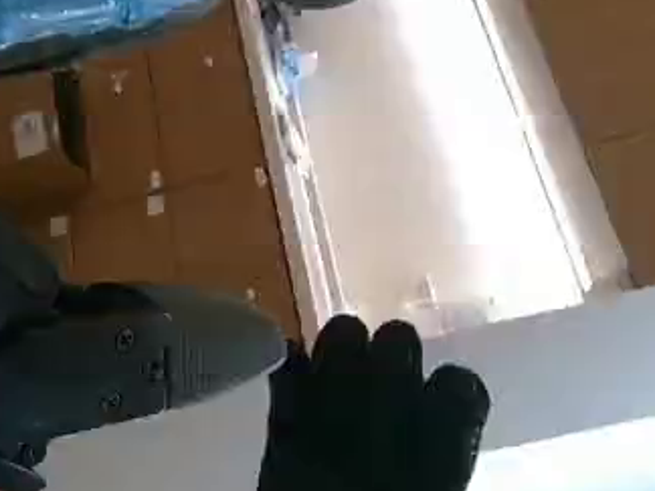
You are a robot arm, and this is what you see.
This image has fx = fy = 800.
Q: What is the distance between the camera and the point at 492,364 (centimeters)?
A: 98.2 centimeters.
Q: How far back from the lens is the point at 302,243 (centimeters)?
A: 179.4 centimeters.
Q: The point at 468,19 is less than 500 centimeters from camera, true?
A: Yes.
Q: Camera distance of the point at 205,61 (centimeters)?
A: 201.0 centimeters.
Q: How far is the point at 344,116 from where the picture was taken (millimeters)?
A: 2125 millimeters.
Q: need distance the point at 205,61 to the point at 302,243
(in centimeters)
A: 57.8 centimeters.
